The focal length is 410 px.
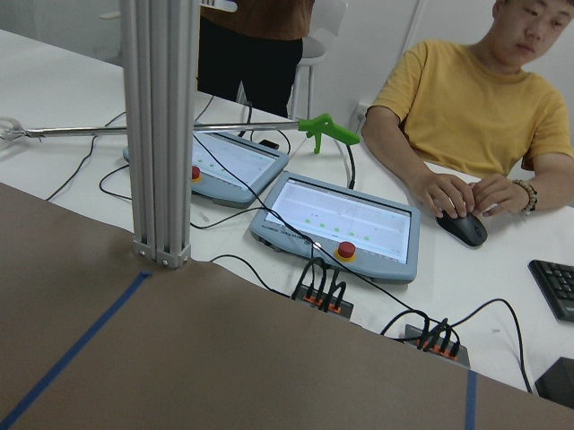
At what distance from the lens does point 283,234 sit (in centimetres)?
72.4

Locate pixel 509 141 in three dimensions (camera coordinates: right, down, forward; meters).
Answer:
(0.595, -0.195, 1.111)

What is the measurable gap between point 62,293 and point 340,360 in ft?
1.063

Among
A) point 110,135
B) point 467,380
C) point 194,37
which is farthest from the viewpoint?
point 110,135

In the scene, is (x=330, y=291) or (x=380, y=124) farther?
(x=380, y=124)

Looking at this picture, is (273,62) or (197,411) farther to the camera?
(273,62)

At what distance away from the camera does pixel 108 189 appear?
2.609 feet

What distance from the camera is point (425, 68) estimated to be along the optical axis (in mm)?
1132

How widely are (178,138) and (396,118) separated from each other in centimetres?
82.8

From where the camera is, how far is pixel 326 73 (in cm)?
228.7

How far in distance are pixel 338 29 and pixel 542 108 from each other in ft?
3.392

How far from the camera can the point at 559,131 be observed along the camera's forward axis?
3.575 feet

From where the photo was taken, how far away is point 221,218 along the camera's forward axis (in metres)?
0.778

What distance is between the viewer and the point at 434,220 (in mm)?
880

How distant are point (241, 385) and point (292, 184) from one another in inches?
19.47

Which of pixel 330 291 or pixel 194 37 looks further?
pixel 330 291

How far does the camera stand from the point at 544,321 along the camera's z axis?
2.314 feet

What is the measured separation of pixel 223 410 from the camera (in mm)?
398

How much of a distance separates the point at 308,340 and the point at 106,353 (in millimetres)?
216

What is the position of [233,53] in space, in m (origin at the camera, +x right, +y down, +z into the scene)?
(-0.188, -0.553, 1.427)

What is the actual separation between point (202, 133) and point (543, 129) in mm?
897

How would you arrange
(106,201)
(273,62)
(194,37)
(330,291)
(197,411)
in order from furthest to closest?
(273,62) > (106,201) > (330,291) > (197,411) > (194,37)

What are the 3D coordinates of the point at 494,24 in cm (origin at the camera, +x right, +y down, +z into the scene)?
(53.6, -49.1, 107.3)
